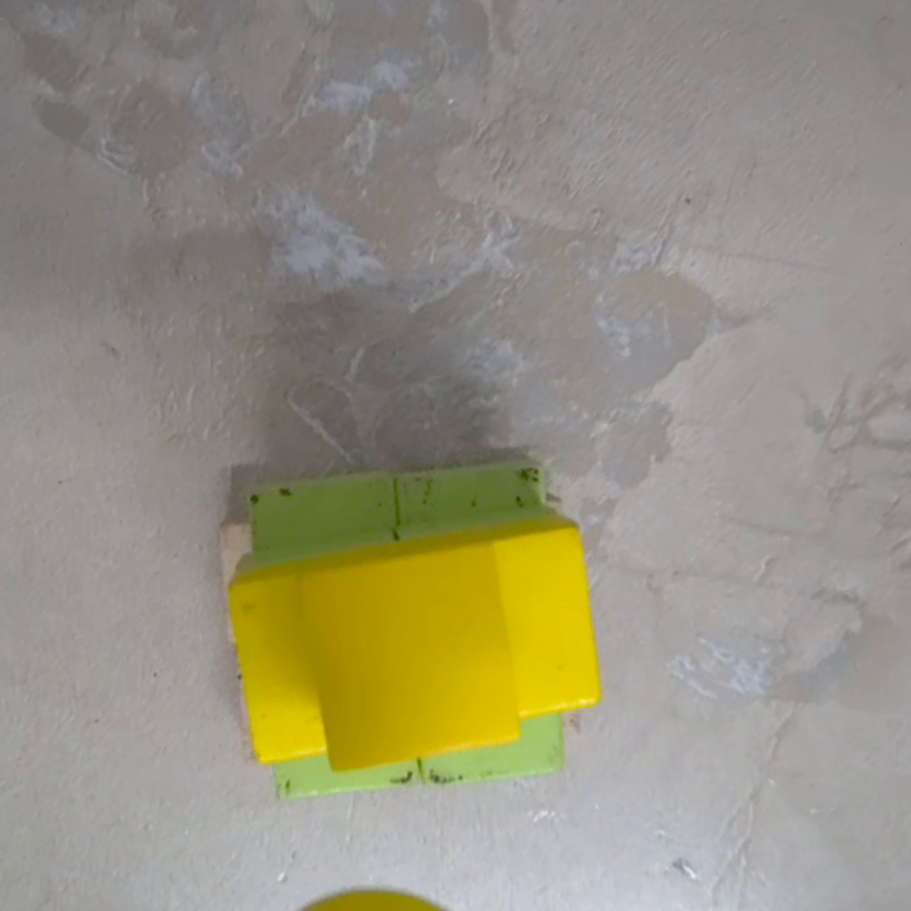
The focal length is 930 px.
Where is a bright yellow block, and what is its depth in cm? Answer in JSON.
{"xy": [403, 646], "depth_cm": 15.6}
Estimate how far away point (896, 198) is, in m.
0.21
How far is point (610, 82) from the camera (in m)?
0.21
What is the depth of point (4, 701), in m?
0.22
